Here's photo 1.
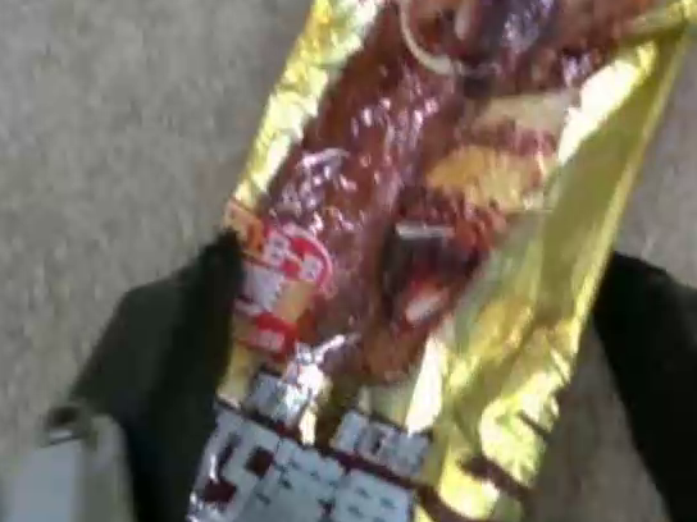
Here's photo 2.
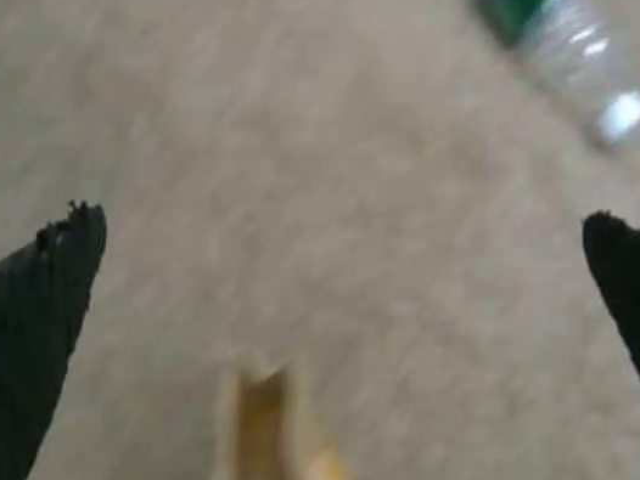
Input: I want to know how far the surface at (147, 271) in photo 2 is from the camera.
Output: About 28.1 centimetres
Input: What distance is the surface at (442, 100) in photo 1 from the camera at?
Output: About 12.8 centimetres
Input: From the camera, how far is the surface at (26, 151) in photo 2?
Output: About 28.4 centimetres
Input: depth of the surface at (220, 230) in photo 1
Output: About 13.6 centimetres
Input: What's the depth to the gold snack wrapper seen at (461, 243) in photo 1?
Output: About 12.1 centimetres
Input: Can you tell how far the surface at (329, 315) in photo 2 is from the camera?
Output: About 30.9 centimetres
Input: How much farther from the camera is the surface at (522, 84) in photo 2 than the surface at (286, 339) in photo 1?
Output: 35.0 centimetres
